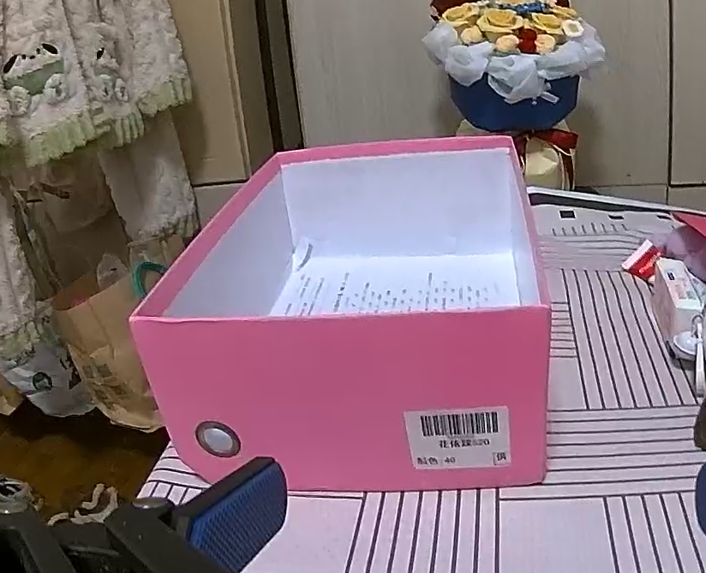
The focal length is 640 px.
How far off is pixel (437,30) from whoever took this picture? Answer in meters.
0.866 meters or so.

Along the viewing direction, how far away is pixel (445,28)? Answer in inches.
It's 34.1 inches away.

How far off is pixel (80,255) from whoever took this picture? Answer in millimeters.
1510 millimeters.

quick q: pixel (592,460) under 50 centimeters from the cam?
yep

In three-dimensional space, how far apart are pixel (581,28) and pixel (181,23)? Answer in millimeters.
That's roughly 842 millimeters.

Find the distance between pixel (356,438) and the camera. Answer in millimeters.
About 311 millimeters from the camera.

